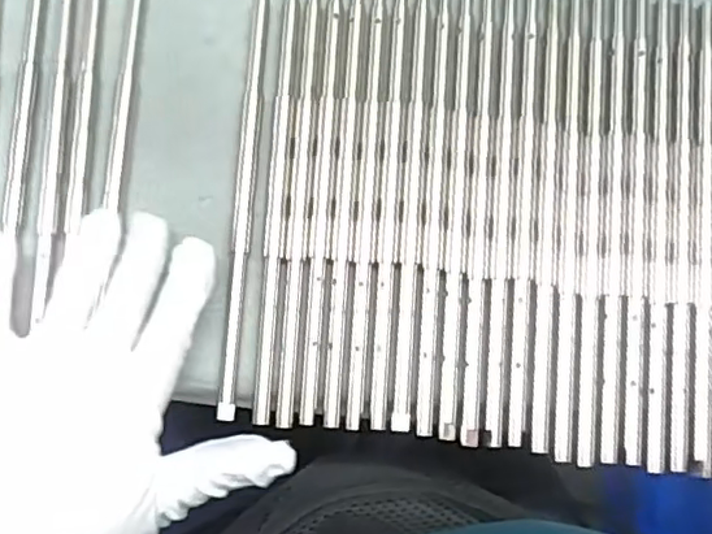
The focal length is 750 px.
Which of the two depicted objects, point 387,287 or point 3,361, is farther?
point 387,287

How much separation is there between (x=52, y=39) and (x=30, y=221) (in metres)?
0.085

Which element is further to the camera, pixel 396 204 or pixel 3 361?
pixel 396 204

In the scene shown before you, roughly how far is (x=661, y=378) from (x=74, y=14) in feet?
1.004

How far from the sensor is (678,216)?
0.357 metres

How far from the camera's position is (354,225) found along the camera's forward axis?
33.5cm

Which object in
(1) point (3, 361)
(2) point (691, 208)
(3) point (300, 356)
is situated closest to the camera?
(1) point (3, 361)

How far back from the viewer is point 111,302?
29.8 centimetres

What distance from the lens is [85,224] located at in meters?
0.314

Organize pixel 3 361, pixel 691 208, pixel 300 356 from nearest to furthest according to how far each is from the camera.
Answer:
pixel 3 361
pixel 300 356
pixel 691 208

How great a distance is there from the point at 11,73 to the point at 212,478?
0.202 m

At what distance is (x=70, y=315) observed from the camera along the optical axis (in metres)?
0.294

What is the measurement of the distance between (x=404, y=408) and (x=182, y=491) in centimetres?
10.2

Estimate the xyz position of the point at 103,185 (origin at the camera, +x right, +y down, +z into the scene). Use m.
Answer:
(-0.112, -0.036, 0.324)

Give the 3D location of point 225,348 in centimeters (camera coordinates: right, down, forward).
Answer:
(-5.7, 3.6, 32.1)

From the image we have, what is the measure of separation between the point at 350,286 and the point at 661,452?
150 mm

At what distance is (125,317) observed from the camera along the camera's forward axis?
0.296 m

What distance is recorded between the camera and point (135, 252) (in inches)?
12.17

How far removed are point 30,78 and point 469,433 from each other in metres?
0.249

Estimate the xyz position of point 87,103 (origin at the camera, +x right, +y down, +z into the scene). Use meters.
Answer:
(-0.121, -0.074, 0.331)

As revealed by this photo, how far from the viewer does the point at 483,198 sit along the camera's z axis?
346 mm

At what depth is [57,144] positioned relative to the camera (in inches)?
12.77
